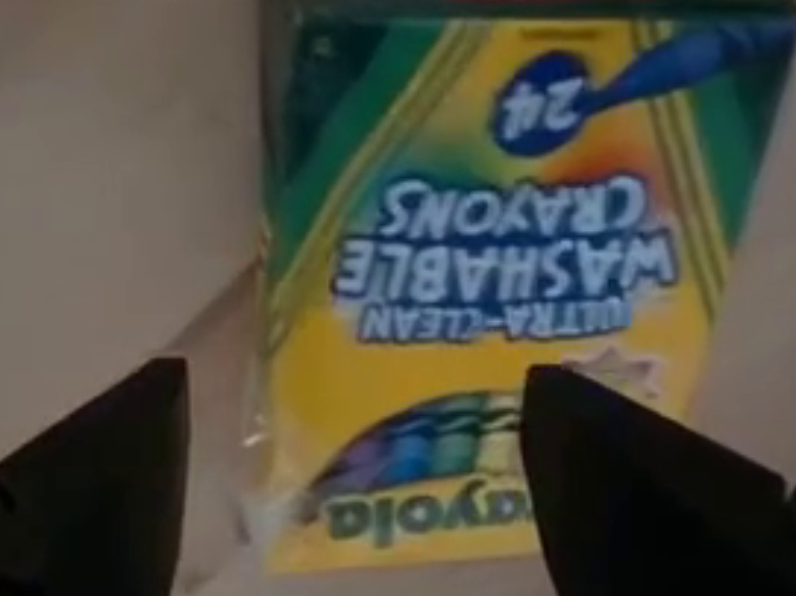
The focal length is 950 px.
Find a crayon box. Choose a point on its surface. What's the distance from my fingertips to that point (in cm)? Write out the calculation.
Where the fingertips would meet: pixel (373, 418), depth: about 11.0 cm
Crayon box: pixel (518, 107), depth: about 13.0 cm
Ahead = object depth - fingertip depth = 13.0 - 11.0 = 2.0 cm
Right of the fingertips: about 2.2 cm
Down from the fingertips: about -3.9 cm
Total distance = sqrt(ahead^2 + right^2 + down^2) = sqrt(2.0^2 + 2.2^2 + (-3.9)^2) = 4.9 cm
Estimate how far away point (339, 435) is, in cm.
15.3
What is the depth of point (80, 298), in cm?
16.4
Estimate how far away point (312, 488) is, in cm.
15.8
